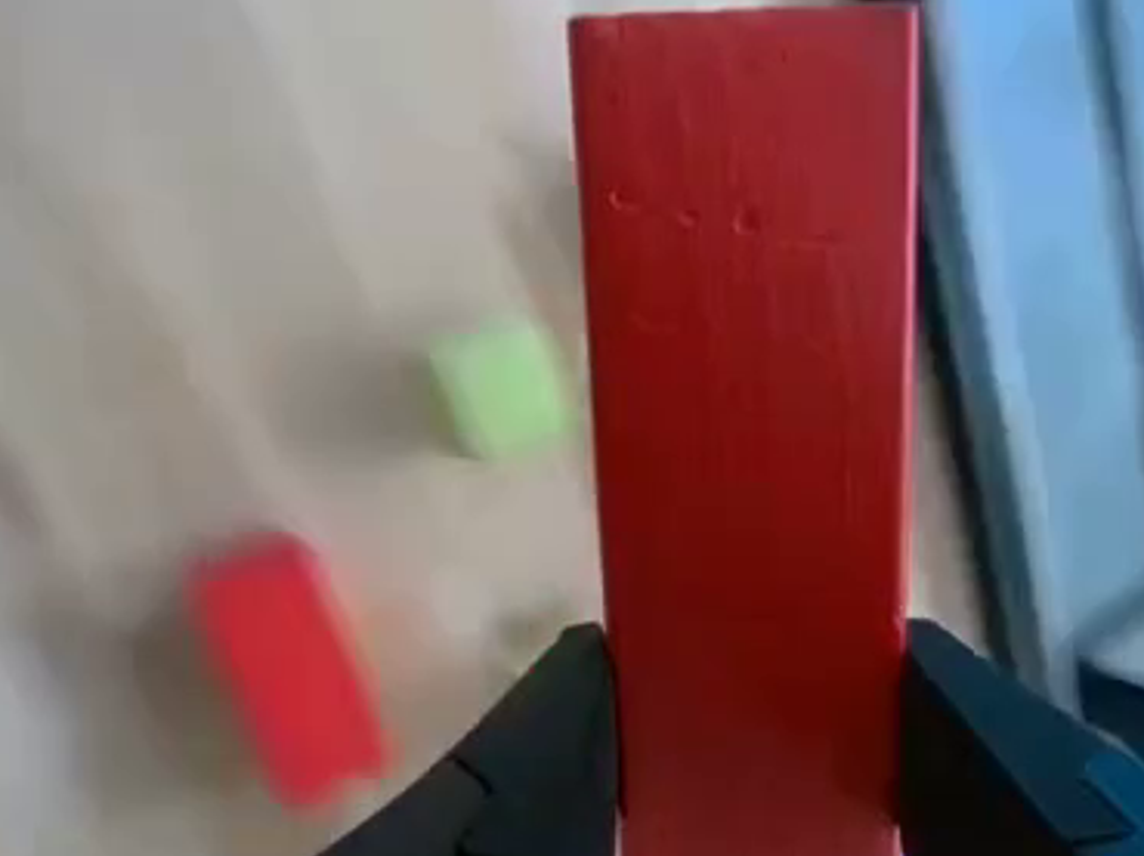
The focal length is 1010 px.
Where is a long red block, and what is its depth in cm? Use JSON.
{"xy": [740, 106], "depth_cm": 8.1}
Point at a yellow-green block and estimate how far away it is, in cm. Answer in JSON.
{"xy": [499, 384], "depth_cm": 26.1}
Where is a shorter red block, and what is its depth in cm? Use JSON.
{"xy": [261, 591], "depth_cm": 25.0}
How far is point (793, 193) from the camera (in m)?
0.083
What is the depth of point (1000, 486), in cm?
40.4
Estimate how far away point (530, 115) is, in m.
0.289
